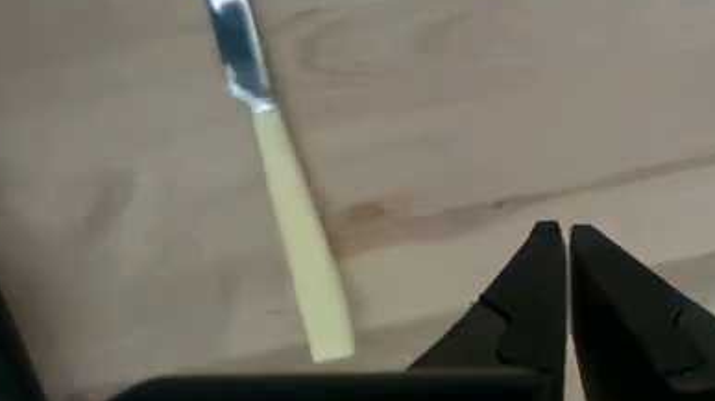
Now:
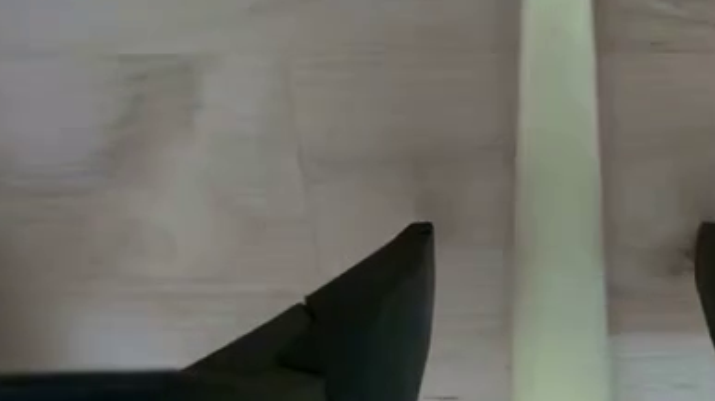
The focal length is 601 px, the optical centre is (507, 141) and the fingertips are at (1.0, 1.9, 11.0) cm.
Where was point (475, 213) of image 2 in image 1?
[260, 216]
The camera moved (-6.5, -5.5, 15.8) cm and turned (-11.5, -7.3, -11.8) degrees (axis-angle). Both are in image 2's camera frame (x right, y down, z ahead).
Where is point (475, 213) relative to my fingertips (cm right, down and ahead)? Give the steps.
In image 1: (260, 216)
Lens distortion: small
With the camera's turn undone = (260, 216) rotated by (11.5, 7.3, 11.8) degrees = (347, 53)
Parallax in y = 53 - 213 = -160 px
Pixels from centre = 53 - 141 = -88 px
Depth = (focal length * move down - pixels from centre * move ahead) / parallax = (601 * (-5.5) - (-88) * 15.8) / (-160) = (-3305.5 - (-1390.4)) / (-160) = -1915.1 / (-160) = 12.0 cm
Right of the camera = (x - centre x) * depth / focal length = (475 - 507) * 12.0 / 601 = -0.6 cm
Down from the camera = (y - centre y) * depth / focal length = (213 - 141) * 12.0 / 601 = 1.4 cm
Offset = (right, down, depth) - fingertips = (-0.6, 1.4, 12.0) - (1.0, 1.9, 11.0) = (-1.6, -0.5, 1.0) cm
Is that point where the fingertips would close? maybe
